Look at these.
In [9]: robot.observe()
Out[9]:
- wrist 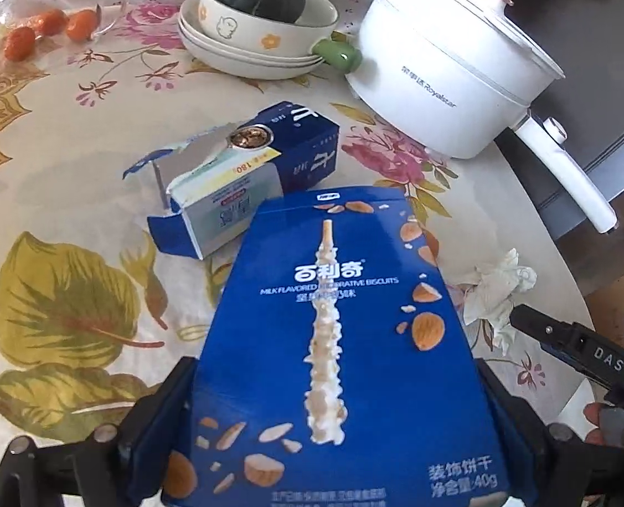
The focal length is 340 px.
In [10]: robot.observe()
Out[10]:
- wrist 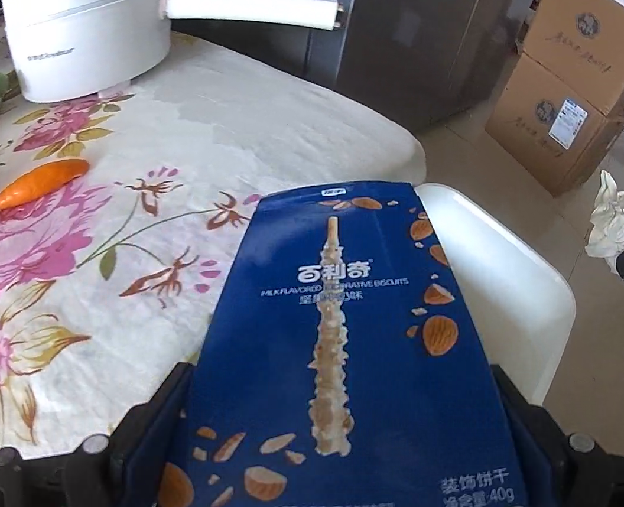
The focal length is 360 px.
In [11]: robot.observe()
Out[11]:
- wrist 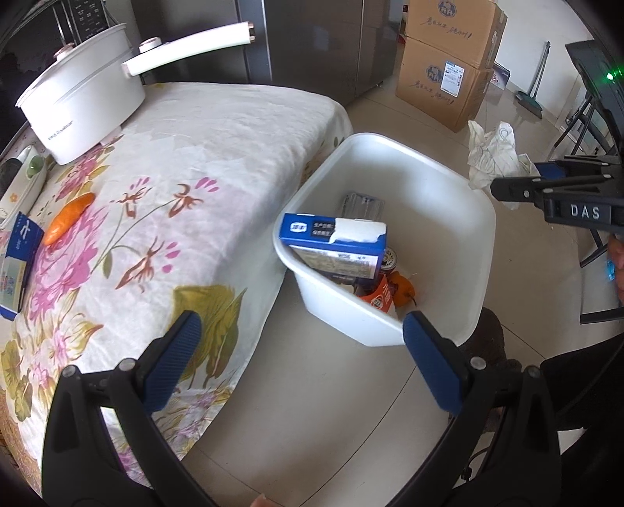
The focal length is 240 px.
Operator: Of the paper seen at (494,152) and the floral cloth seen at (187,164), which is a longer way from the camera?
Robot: floral cloth
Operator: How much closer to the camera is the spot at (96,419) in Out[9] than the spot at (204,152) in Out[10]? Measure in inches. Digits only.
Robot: 6.2
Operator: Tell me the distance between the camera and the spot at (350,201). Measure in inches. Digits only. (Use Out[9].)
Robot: 7.4
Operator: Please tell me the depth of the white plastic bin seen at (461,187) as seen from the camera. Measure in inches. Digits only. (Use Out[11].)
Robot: 10.4
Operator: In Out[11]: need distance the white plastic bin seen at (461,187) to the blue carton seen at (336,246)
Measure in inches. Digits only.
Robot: 8.5
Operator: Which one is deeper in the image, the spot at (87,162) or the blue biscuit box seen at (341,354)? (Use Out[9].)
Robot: spot at (87,162)
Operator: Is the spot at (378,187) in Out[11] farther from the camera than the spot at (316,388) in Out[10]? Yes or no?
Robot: yes
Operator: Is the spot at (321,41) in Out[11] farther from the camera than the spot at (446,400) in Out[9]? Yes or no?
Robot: yes
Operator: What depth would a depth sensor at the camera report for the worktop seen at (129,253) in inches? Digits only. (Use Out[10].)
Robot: 8.8
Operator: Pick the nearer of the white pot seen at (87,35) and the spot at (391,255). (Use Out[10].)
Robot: spot at (391,255)
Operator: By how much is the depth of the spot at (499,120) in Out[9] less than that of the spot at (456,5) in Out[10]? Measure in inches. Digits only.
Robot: 9.9
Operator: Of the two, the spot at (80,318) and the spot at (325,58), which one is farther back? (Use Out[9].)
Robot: spot at (325,58)
